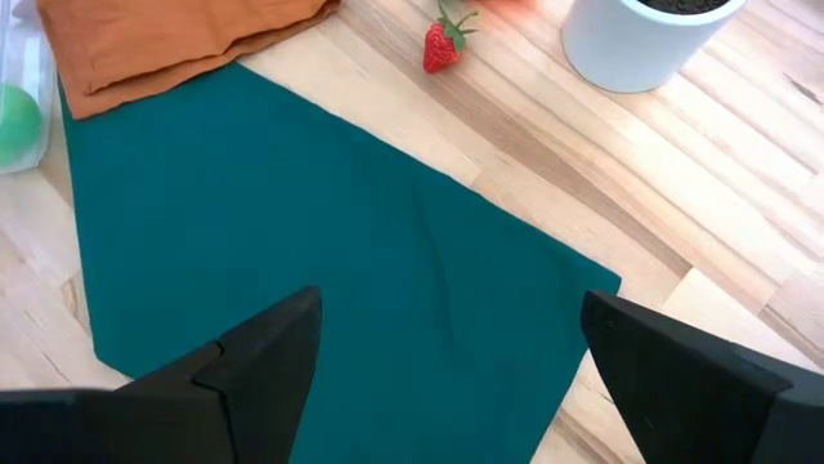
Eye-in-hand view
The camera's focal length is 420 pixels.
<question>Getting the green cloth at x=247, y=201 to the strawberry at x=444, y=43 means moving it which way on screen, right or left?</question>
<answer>right</answer>
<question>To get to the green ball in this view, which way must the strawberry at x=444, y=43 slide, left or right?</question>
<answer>left</answer>
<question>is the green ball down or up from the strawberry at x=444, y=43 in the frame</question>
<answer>down</answer>
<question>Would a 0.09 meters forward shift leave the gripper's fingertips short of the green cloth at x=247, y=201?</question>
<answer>yes</answer>
